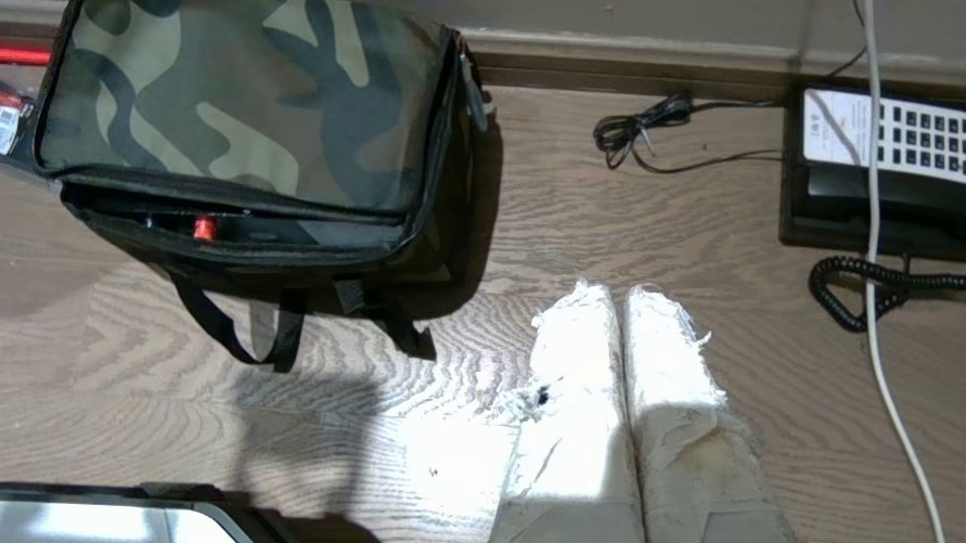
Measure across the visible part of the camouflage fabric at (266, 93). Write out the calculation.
Physical size ~ 30.3 cm
Opposite edges: (60, 67), (428, 115)
Size in the image = sqrt((428 - 60)**2 + (115 - 67)**2) = 371 px
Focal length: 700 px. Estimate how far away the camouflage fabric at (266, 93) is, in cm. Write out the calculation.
Distance = focal length * physical size / size in the image = 700 * 30.3 / 371 = 57.2 cm
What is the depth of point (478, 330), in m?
0.715
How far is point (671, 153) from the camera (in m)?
0.751
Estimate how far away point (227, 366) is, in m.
0.706
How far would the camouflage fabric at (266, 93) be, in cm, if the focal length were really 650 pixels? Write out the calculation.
Distance = focal length * physical size / size in the image = 650 * 30.3 / 371 = 53.1 cm
